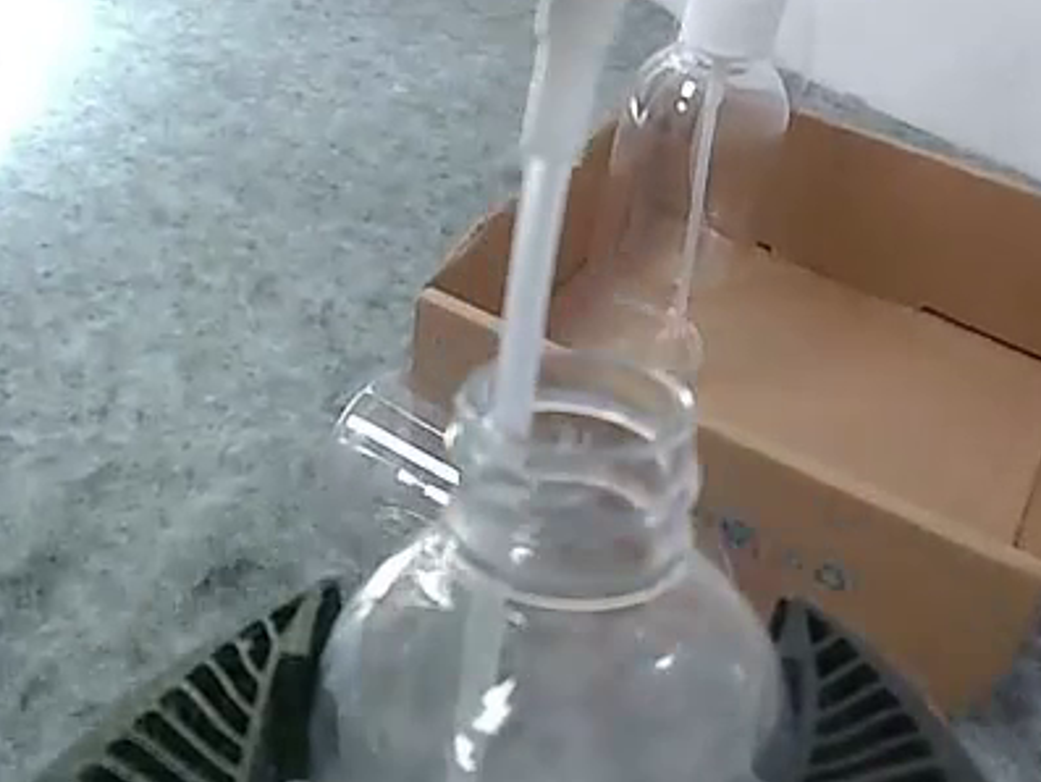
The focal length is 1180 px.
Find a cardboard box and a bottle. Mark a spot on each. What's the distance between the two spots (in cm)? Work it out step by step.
Cardboard box: pixel (921, 326), depth ≈ 39.2 cm
Bottle: pixel (593, 736), depth ≈ 10.1 cm
Gap across the image ≈ 14.7 cm
Depth gap = 39.2 - 10.1 = 29.1 cm
Total distance = sqrt(gap across the image^2 + depth gap^2) = sqrt(14.7^2 + 29.1^2) = 32.6 cm
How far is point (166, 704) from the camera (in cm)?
10.6
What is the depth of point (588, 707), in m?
0.10
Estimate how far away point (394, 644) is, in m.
0.11
